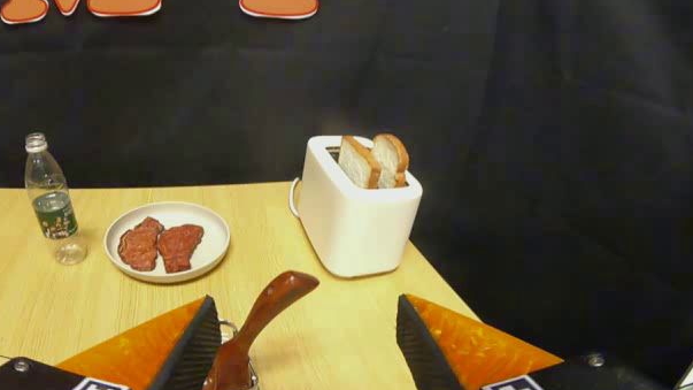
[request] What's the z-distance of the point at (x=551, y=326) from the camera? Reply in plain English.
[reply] Roughly 732 millimetres.
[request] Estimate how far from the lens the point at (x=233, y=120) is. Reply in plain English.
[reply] About 714 millimetres.
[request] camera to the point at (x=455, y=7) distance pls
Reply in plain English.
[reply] Roughly 745 millimetres.
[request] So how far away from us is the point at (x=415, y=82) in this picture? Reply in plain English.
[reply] About 813 millimetres.
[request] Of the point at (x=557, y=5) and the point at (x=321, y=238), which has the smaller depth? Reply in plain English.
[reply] The point at (x=321, y=238) is closest.
